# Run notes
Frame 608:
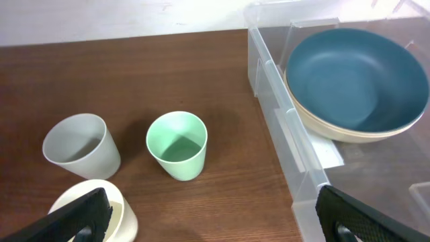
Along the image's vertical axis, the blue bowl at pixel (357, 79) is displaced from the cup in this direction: up.
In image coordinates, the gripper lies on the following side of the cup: right.
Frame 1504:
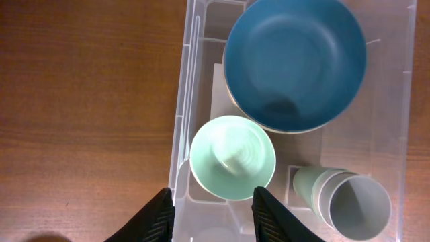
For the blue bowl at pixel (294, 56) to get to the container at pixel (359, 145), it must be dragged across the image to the right.
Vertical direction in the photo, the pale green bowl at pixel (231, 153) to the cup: down.
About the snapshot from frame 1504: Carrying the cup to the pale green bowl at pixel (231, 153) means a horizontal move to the left in the frame.
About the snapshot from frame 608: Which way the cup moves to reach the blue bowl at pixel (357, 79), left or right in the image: right.
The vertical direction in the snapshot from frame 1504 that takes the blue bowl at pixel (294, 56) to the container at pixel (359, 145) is down.
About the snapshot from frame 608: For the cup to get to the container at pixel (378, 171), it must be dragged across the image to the right.
